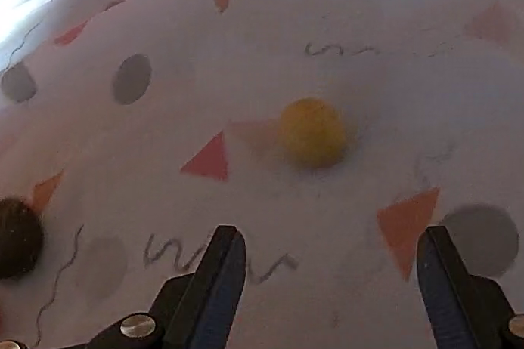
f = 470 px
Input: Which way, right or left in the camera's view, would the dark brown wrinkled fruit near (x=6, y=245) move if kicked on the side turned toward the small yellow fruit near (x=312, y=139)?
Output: left
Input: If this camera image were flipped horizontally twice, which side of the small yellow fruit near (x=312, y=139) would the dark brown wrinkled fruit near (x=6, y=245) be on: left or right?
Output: left
